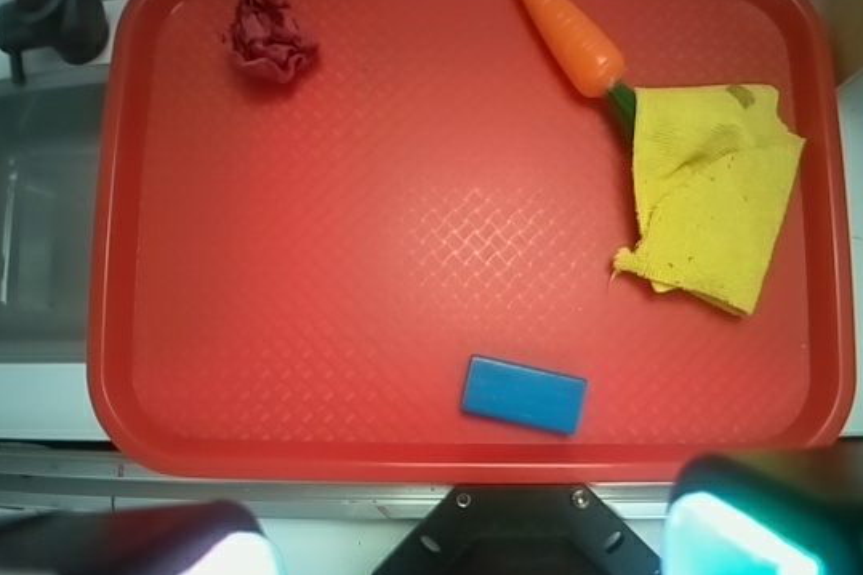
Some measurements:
Distance (the carrot at pixel (x=565, y=28), the red tray at pixel (x=314, y=276)): 19 centimeters
estimated width of the blue block: 3 centimeters
measured depth of the red tray: 29 centimeters
